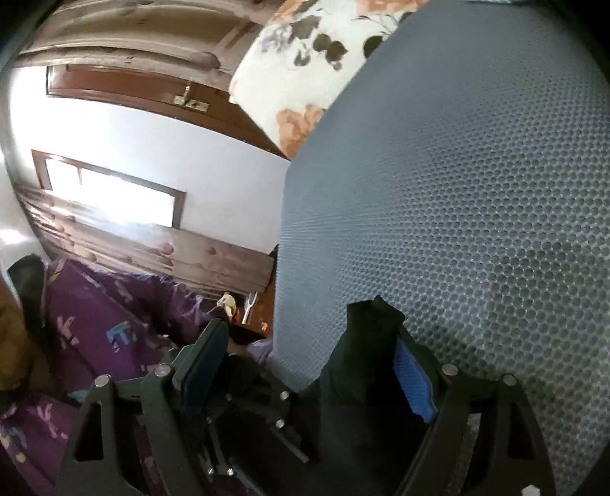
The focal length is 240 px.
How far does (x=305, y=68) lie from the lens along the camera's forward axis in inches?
14.66

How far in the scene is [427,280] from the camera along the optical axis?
0.14m

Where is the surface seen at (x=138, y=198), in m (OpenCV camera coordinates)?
(-1.101, -0.400, 1.240)

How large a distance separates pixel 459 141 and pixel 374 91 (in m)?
0.19

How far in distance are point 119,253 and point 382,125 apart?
1886 millimetres

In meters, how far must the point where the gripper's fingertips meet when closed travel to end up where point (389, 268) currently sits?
0.08

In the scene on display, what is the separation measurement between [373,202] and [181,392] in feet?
0.68

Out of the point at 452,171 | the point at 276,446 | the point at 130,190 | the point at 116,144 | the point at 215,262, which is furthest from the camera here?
the point at 215,262

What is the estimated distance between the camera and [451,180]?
0.445 feet

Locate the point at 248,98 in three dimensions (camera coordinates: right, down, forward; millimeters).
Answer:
(-147, -424, 504)

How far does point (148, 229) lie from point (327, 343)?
1.68 metres

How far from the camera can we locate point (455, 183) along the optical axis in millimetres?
131

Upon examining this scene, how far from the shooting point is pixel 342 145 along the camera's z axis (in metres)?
0.30

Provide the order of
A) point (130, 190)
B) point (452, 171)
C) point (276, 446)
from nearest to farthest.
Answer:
point (452, 171) → point (276, 446) → point (130, 190)

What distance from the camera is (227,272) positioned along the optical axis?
1757 millimetres

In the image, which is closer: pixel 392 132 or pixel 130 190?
pixel 392 132

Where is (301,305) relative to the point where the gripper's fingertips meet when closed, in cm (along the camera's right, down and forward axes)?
(-0.4, 2.0, 15.4)

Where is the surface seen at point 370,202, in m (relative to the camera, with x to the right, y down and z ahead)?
(0.063, -0.055, 0.216)

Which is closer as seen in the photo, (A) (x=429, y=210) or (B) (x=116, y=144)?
(A) (x=429, y=210)

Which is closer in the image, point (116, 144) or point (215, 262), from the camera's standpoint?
point (116, 144)

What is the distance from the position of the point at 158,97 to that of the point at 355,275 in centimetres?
118.1

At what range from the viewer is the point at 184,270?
5.343ft

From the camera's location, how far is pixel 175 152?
104.0 cm

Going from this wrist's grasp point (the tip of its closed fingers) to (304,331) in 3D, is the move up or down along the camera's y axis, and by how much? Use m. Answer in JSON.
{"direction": "down", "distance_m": 0.045}

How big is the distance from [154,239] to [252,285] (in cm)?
86.1

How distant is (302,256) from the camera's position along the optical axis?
1.040 feet

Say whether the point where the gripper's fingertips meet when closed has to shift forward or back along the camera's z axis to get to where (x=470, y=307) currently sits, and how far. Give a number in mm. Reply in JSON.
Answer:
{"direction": "back", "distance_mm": 24}
